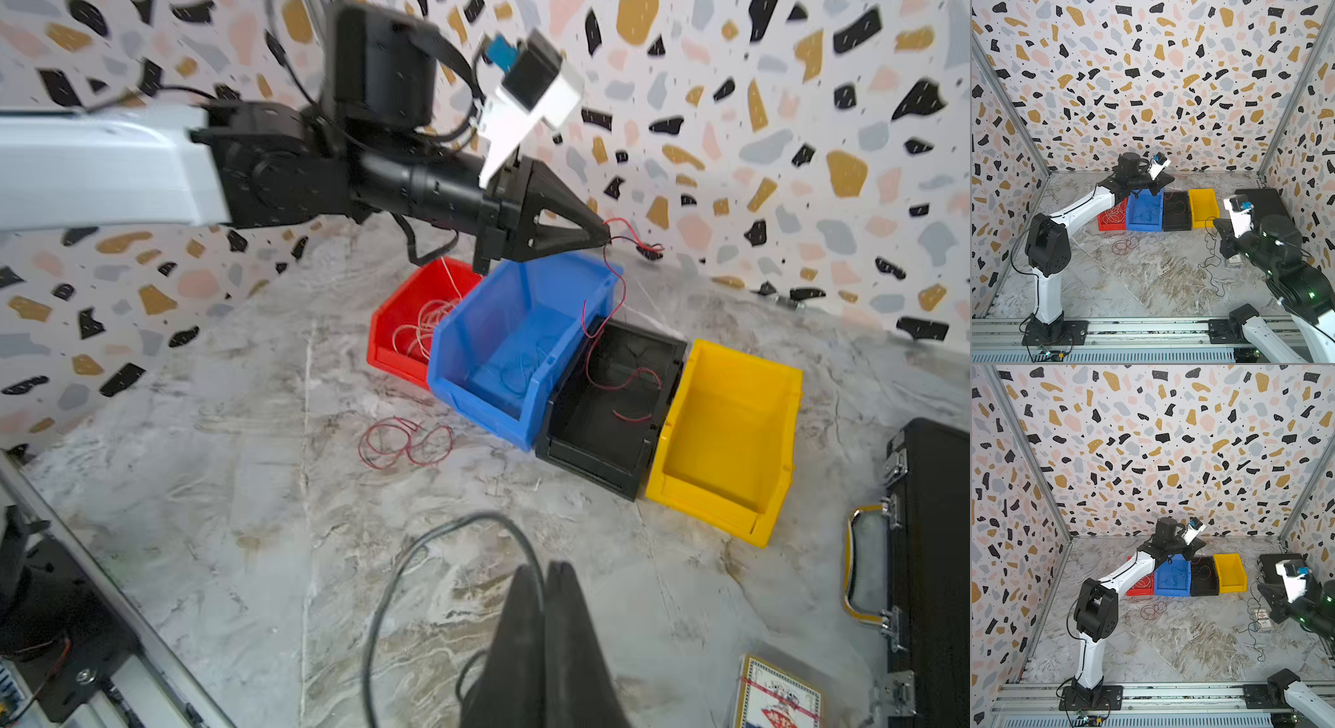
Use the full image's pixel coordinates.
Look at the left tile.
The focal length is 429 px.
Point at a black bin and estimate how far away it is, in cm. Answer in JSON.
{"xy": [594, 461], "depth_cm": 46.8}
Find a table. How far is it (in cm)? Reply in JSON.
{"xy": [240, 491], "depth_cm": 52.2}
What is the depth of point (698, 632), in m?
0.40
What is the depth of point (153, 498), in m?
0.52
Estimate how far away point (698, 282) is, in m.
0.70
